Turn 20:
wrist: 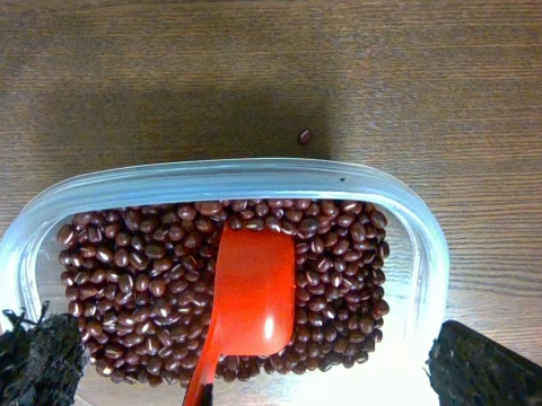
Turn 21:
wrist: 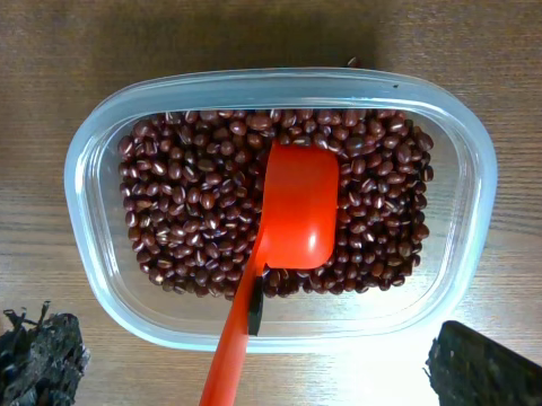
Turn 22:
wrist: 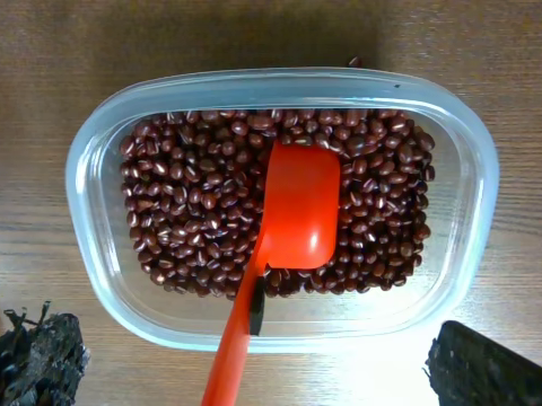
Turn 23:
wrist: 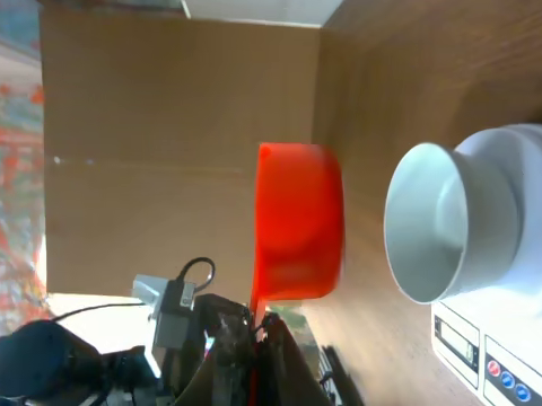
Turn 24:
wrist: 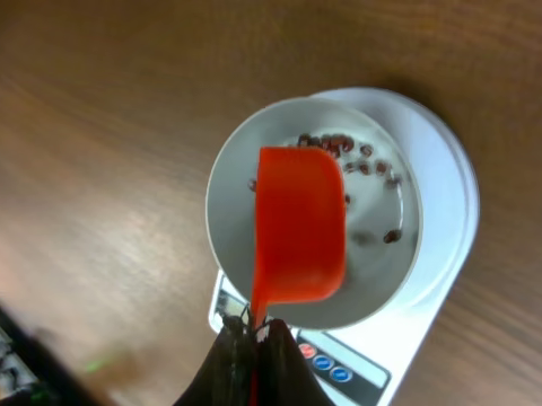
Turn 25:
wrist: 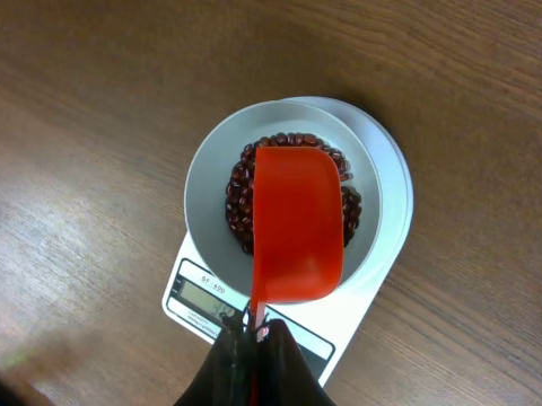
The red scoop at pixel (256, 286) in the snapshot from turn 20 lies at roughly 14 cm from the camera.
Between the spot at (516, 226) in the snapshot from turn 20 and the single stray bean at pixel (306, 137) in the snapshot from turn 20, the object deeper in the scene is the spot at (516, 226) in the snapshot from turn 20.
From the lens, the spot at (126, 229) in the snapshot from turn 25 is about 35 cm away.
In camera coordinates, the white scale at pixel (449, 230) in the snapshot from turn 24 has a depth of 20 cm.
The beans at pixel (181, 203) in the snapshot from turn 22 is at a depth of 16 cm.
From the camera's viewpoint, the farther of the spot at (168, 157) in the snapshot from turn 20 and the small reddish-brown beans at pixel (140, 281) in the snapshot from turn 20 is the spot at (168, 157) in the snapshot from turn 20.
